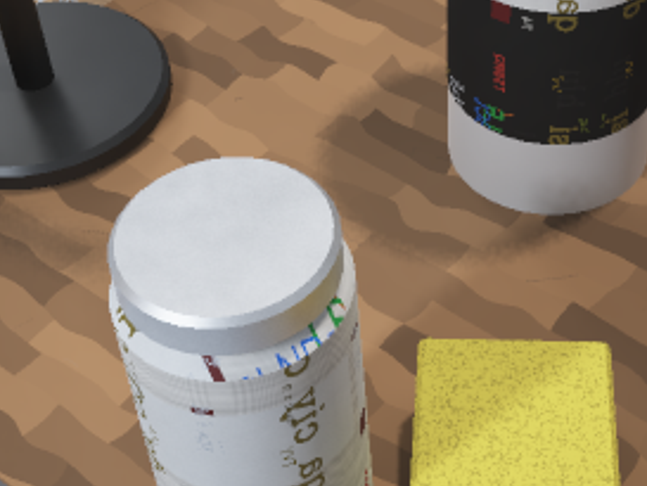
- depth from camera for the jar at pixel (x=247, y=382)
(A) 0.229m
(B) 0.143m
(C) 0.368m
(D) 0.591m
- C
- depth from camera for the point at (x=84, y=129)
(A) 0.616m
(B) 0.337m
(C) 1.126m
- A
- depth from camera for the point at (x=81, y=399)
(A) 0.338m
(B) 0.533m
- B
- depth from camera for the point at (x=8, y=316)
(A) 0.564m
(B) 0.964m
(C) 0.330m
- A
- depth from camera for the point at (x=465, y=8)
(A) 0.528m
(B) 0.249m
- A
